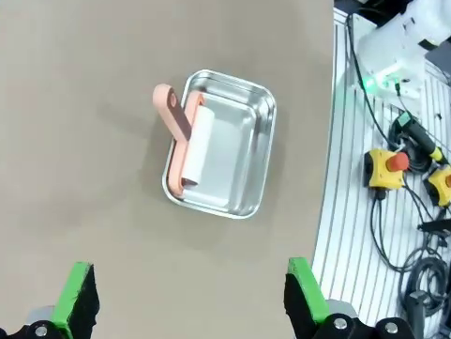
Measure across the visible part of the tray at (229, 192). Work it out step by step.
Real size ~ 18.6 cm
Edges: (206, 211), (239, 79)
Apparent size = sqrt((239 - 206)**2 + (211 - 79)**2) = 136 px
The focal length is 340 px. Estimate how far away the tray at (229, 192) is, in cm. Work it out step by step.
Depth = focal length * real size / apparent size = 340 * 18.6 / 136 = 46.5 cm
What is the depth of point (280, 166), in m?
0.494
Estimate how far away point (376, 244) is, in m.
0.663
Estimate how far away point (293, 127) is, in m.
0.510
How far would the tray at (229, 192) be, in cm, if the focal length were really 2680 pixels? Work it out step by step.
Depth = focal length * real size / apparent size = 2680 * 18.6 / 136 = 366.5 cm
